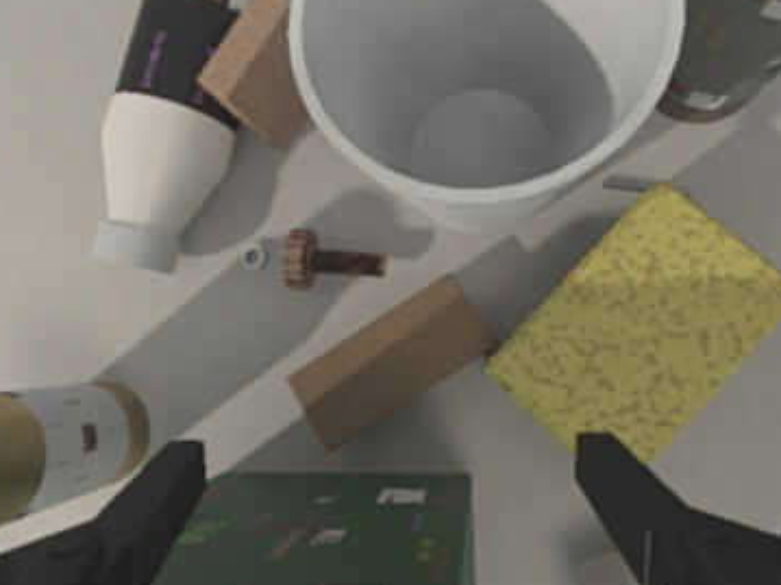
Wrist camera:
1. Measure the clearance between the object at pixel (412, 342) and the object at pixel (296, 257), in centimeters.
1.3
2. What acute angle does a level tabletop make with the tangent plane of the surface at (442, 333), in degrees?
0
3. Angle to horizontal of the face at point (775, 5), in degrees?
90
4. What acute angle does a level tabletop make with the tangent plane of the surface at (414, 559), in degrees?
90
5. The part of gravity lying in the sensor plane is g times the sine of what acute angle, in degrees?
10
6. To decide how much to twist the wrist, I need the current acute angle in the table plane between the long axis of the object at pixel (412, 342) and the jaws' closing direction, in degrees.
31
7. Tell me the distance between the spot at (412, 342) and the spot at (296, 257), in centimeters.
5.3
